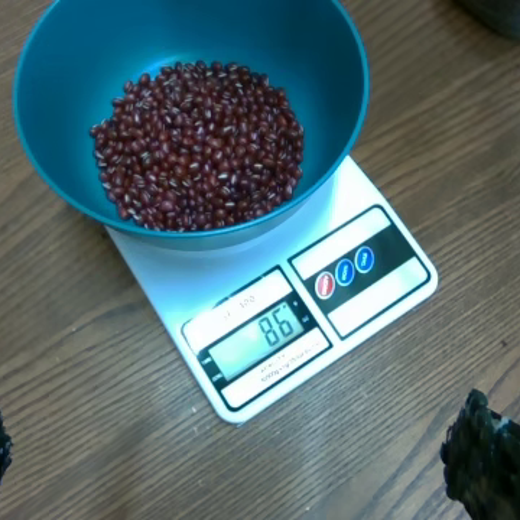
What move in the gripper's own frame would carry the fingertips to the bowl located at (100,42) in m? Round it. left 0.08 m, then up 0.07 m, then forward 0.22 m
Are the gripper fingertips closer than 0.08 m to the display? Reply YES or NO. NO
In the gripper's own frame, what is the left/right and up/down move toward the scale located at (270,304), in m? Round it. right 0.02 m, then down 0.07 m
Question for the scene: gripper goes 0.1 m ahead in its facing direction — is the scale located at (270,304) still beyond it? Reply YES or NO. YES
